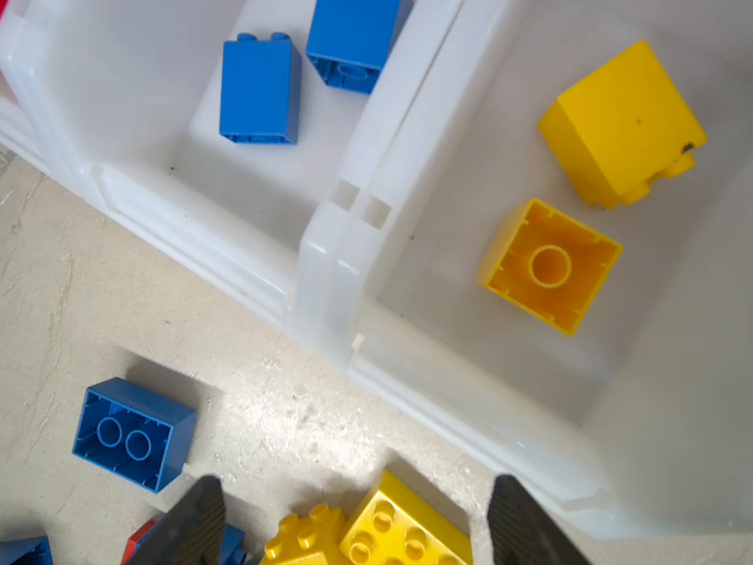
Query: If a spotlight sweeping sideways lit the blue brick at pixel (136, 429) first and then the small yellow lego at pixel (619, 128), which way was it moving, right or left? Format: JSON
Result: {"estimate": "right"}
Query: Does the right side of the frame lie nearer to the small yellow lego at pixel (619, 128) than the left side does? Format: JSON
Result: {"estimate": "yes"}
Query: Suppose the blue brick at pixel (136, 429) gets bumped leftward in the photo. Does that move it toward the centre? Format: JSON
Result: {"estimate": "no"}
